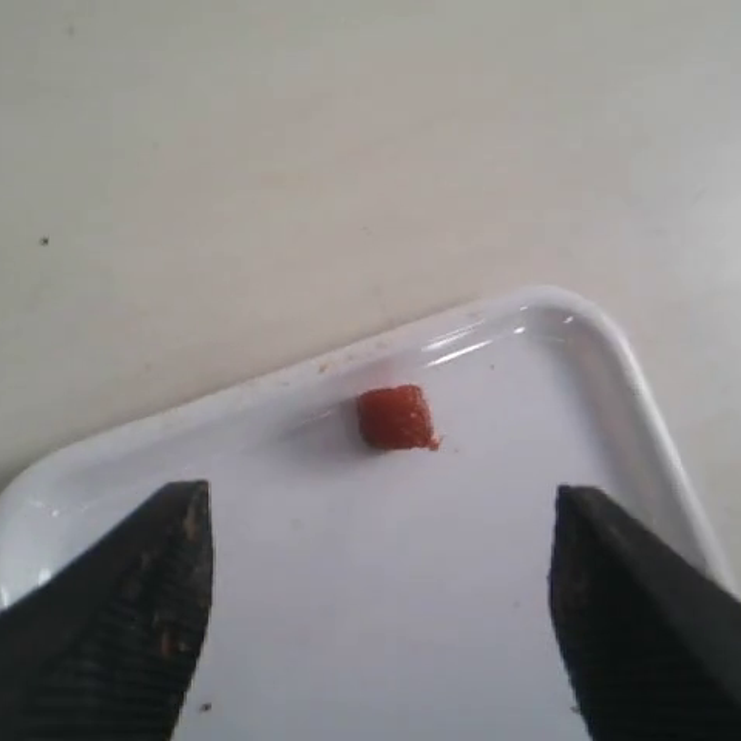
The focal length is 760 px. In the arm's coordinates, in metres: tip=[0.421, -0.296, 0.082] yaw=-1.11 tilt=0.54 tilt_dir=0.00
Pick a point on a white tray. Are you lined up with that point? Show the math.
White tray: at (382, 613)
Going straight down, the gripper lands at: (295, 486)
Gap right in the image ≈ 0.026 m
Gap up in the image ≈ -0.036 m
Image right, in the arm's axes = (cos(yaw), sin(yaw)) = (cos(-1.11), sin(-1.11)) = (0.445, -0.896)
Image up, in the arm's axes = (-sin(yaw), cos(yaw)) = (0.896, 0.445)
Move = gap right × image right + gap up × image up = 0.026 × (0.445, -0.896) + (-0.036) × (0.896, 0.445) = (-0.021, -0.039) m
New position = tip + move = (0.421, -0.296) + (-0.021, -0.039) = (0.400, -0.335) m
Length of the move = √((-0.021)² + (-0.039)²) = 0.044 m
Lined up (within 0.02 m)? 0.044 ≥ 0.02, so no
